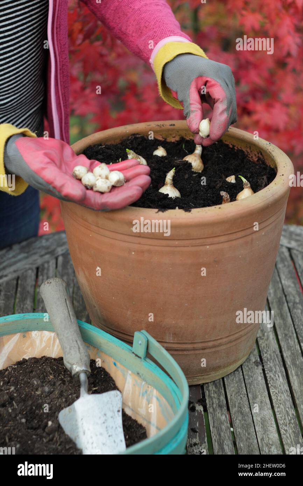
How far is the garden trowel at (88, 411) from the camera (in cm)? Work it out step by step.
Endpoints: (62, 279), (87, 454)
Actual span ≈ 33.2 cm
Span in the image = √((87 − 62)² + (454 − 279)²) = 177 px
Focal length ≈ 470 px
Distance = focal length × actual span ÷ span in the image = 470 × 33.2 ÷ 177 = 88.2 cm
